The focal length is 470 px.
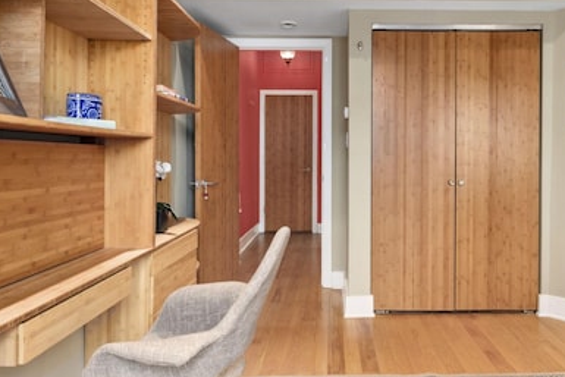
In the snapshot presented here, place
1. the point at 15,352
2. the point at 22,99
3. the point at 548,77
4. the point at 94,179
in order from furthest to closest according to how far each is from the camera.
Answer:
the point at 548,77, the point at 94,179, the point at 22,99, the point at 15,352

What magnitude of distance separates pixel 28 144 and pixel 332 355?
1833mm

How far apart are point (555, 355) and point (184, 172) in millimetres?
2581

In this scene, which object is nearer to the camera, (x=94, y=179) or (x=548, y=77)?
(x=94, y=179)

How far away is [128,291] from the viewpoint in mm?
1923

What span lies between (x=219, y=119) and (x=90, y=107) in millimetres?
1620

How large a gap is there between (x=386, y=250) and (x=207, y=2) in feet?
6.80

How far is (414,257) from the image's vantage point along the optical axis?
3.30 metres

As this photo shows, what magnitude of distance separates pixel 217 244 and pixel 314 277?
1350 millimetres

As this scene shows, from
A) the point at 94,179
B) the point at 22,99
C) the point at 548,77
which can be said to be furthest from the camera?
the point at 548,77

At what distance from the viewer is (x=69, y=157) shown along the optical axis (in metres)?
1.94

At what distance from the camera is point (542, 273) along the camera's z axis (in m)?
3.15

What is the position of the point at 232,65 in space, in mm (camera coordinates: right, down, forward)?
(-363, -949, 3725)

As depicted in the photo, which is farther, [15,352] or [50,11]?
[50,11]

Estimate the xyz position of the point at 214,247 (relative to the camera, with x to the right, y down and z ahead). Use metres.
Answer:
(-0.45, 0.41, 3.37)

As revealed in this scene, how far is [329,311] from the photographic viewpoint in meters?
3.44

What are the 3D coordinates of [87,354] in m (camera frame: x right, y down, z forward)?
(-0.82, 0.71, 2.17)

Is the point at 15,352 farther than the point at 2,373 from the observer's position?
No

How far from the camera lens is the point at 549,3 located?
2.90 metres

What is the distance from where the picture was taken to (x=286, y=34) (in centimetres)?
392

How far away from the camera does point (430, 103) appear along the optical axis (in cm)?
326

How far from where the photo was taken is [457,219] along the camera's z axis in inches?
128

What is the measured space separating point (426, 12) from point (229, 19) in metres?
1.43
